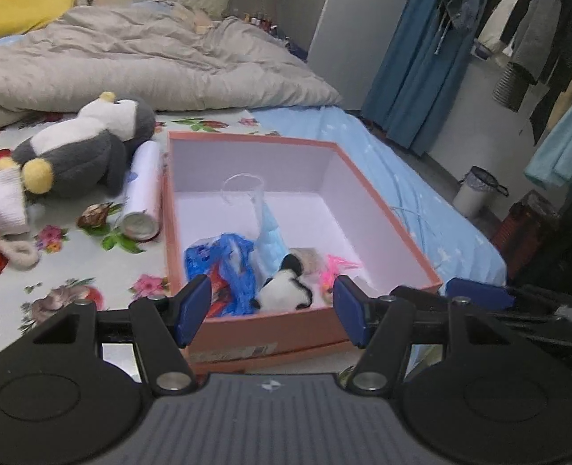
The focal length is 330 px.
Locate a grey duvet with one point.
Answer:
(118, 59)

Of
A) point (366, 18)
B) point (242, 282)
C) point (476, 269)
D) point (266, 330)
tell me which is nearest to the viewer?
point (266, 330)

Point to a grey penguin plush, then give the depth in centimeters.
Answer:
(83, 148), 40.9 centimeters

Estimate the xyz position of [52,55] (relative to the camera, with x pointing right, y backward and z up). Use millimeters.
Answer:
(-675, -680, 496)

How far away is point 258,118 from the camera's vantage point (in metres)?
0.842

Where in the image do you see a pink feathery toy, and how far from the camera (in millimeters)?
[336, 266], 522 millimeters

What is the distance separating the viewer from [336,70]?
2.092 meters

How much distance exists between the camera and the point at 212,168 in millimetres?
551

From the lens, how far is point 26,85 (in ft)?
1.669

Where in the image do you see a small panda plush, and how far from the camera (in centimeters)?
[283,293], 35.3 centimeters

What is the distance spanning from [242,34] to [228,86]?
52.9cm

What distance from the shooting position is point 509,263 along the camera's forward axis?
145.9cm

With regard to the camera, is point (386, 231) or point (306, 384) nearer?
point (306, 384)

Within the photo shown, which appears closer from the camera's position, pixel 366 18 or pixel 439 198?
pixel 439 198

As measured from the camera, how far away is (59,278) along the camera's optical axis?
37.0 centimetres

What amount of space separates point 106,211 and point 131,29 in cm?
78.8

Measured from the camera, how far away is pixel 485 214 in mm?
2020

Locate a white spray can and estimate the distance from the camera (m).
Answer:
[143,193], 0.458 m

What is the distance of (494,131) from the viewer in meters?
1.871

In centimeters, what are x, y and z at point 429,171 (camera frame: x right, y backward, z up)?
(106.5, -226.8, 43.0)

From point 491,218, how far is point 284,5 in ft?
6.764

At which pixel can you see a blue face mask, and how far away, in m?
(272, 233), 0.454 m

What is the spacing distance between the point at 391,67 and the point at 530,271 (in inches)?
69.44
